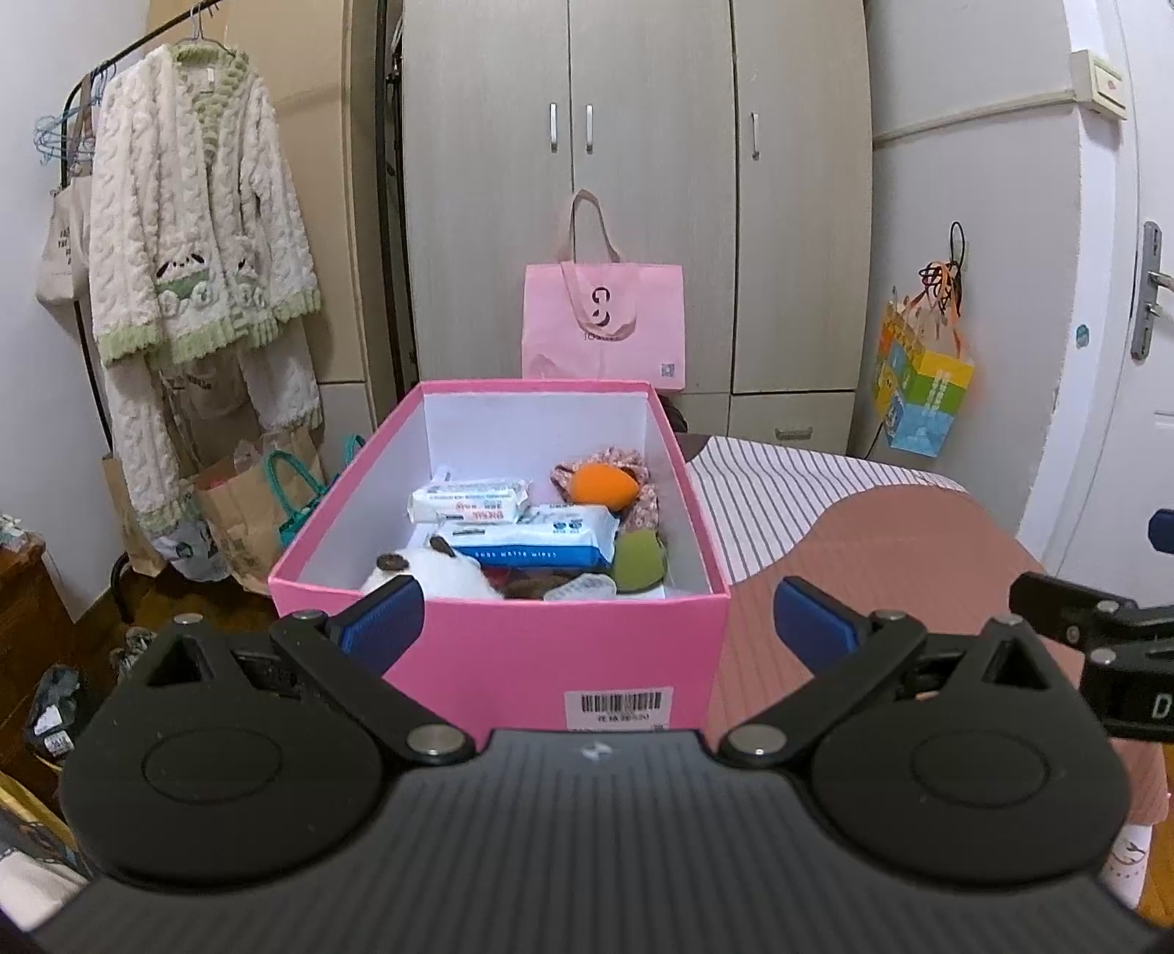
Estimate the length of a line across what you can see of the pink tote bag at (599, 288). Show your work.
Actual size ≈ 30.9 cm
Opposite edges: (524, 284), (683, 293)
Size in pixels = √((683 - 524)² + (293 - 284)²) = 159 px
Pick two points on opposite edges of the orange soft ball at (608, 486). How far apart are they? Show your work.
Actual size ≈ 5.1 cm
Opposite edges: (570, 479), (638, 493)
Size in pixels = √((638 - 570)² + (493 - 479)²) = 69 px
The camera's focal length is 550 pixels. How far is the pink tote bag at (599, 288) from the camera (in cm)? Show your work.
Distance = focal length × actual size / size in pixels = 550 × 30.9 / 159 = 106.9 cm
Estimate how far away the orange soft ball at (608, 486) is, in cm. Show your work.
Distance = focal length × actual size / size in pixels = 550 × 5.1 / 69 = 40.7 cm
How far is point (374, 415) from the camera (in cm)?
130.2
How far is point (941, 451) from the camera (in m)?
0.891
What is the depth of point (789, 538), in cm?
43.7
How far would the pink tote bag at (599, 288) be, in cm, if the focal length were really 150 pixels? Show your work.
Distance = focal length × actual size / size in pixels = 150 × 30.9 / 159 = 29.2 cm
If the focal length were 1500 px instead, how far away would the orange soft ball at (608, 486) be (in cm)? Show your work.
Distance = focal length × actual size / size in pixels = 1500 × 5.1 / 69 = 110.9 cm
